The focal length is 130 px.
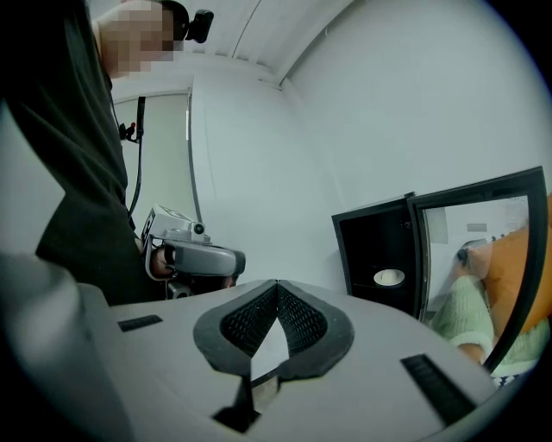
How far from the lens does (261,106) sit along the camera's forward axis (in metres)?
1.02

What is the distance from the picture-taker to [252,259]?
731 mm

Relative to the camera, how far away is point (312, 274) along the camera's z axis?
89.5 cm

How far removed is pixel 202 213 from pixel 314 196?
0.83 meters

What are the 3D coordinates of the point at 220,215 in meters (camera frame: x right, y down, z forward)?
(-0.320, -0.014, 0.697)

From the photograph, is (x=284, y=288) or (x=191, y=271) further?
(x=191, y=271)

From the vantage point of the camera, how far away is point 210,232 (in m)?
0.65

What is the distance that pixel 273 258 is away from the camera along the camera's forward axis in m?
0.79

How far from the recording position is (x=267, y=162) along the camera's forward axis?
0.91 m

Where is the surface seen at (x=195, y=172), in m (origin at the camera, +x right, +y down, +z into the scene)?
(-0.479, -0.266, 0.666)

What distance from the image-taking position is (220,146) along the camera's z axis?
768 mm

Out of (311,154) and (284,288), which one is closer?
(284,288)

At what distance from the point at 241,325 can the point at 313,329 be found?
0.141 ft

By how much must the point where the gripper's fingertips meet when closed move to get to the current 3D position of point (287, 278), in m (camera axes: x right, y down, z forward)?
(0.073, 0.343, 0.699)

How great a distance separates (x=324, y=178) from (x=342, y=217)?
677 mm

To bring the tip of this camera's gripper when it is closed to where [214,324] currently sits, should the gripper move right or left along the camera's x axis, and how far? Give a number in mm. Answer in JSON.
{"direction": "left", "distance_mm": 23}

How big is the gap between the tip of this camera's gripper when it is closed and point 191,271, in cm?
8.7

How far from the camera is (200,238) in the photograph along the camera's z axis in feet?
0.63

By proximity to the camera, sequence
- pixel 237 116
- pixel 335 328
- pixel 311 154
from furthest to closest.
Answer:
pixel 311 154, pixel 237 116, pixel 335 328

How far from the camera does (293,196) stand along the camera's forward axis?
956mm

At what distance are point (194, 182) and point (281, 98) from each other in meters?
1.38

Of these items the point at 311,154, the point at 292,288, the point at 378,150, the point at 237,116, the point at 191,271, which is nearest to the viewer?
the point at 292,288

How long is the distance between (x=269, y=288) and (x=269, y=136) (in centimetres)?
114.3

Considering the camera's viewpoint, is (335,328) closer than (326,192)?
Yes

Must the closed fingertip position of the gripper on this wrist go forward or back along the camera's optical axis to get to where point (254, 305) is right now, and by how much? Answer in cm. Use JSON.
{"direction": "back", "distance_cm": 3.1}

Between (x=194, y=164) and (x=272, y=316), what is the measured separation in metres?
0.85

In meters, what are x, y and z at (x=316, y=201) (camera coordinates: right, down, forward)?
(0.328, -0.135, 1.053)
